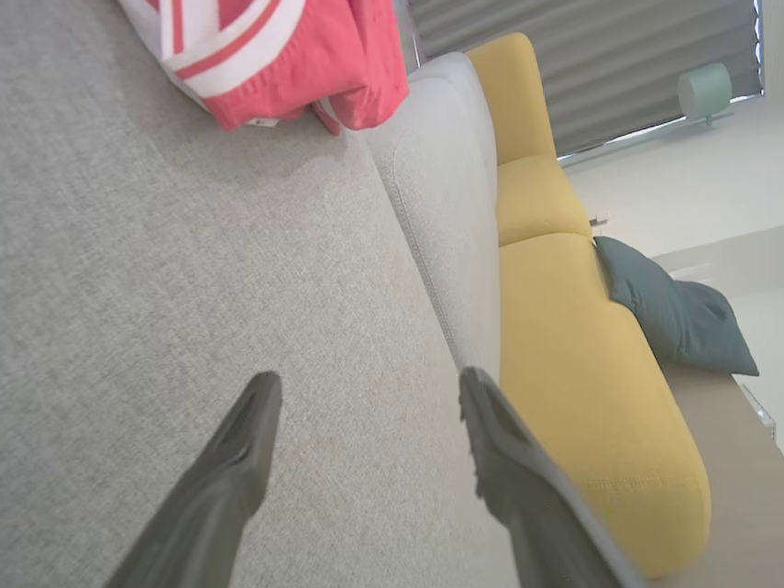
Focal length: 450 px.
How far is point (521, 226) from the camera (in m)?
1.729
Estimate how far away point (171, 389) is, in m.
0.145
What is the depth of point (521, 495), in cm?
7.3
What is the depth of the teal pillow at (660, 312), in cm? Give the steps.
Real span ≈ 43.6 cm
Edges: (605, 284), (753, 359)
Apparent span = √((753 − 605)² + (359 − 284)²) = 166 px
Depth = focal length × real span ÷ apparent span = 450 × 43.6 ÷ 166 = 118.2 cm
